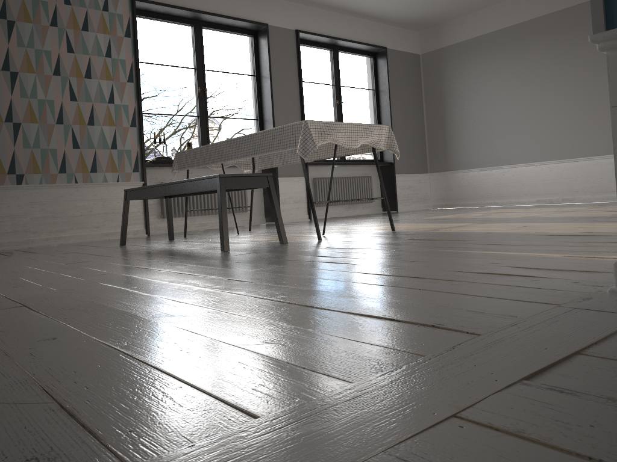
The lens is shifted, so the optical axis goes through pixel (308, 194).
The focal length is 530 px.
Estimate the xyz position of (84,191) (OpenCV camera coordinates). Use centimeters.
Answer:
(-228, -3, 543)

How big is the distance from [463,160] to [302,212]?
2.95m

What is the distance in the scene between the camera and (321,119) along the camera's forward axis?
48.9m

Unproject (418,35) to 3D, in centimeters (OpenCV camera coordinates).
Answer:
(186, -270, 902)

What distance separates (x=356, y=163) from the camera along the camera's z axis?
312 inches

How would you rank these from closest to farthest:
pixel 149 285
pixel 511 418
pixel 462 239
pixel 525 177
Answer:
pixel 511 418
pixel 149 285
pixel 462 239
pixel 525 177

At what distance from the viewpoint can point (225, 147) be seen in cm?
418

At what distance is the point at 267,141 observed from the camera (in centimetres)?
375

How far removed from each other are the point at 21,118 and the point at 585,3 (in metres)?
6.85

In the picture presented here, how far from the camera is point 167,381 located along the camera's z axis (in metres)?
0.81

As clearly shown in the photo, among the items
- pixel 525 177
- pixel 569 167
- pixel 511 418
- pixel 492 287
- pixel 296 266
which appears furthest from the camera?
pixel 525 177

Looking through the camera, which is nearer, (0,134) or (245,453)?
(245,453)

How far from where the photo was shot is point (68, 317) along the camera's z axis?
1371 mm

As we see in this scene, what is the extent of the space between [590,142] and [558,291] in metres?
6.53

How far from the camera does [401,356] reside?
854 millimetres

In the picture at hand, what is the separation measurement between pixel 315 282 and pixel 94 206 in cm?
439

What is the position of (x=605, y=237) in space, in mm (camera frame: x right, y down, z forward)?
(1391, 200, 2499)

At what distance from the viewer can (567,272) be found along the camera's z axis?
5.18 feet

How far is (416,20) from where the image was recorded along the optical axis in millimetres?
8390

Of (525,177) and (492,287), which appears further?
(525,177)

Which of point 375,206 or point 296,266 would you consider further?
point 375,206

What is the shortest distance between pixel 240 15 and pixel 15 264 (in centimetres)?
458

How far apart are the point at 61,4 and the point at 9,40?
66 cm
